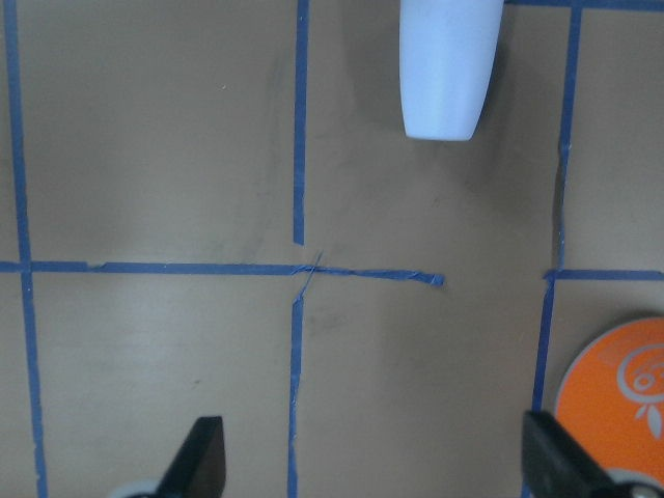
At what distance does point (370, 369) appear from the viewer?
0.460 meters

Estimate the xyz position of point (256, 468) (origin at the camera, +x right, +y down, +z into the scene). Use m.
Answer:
(-0.075, 0.213, 0.471)

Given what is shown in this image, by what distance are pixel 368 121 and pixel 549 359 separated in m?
0.284

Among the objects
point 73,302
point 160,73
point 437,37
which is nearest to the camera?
point 437,37

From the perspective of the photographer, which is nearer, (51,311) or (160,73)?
(160,73)

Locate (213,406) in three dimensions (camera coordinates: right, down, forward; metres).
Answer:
(-0.115, 0.148, 0.459)

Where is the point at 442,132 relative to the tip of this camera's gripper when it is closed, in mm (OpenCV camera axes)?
(72, -149, 212)

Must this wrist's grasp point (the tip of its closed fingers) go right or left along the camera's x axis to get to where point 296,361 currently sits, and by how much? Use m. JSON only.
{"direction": "left", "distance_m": 0.047}

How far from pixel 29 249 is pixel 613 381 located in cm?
55.4

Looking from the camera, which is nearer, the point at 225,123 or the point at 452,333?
the point at 225,123

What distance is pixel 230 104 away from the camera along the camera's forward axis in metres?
0.416

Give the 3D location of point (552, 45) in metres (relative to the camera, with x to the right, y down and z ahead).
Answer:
(0.191, -0.180, 0.419)

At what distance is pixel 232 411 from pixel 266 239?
170 mm

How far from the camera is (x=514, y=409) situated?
0.471 meters

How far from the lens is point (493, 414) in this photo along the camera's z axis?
1.547ft

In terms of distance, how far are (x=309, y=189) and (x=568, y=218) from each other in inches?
9.43

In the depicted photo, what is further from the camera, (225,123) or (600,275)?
(600,275)

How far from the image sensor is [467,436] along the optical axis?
0.474 metres

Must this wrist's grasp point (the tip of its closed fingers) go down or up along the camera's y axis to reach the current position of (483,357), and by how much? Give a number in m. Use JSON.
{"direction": "down", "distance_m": 0.045}

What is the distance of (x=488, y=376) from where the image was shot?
46.5cm

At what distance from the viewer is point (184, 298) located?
1.448 feet

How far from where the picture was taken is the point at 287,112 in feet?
1.376

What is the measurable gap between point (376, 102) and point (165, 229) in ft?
0.716

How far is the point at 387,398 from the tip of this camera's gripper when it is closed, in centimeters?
31.9

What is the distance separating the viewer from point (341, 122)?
42.3 centimetres

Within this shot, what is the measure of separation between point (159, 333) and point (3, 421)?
0.570ft

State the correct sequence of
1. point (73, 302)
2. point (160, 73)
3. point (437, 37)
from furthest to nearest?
point (73, 302) → point (160, 73) → point (437, 37)
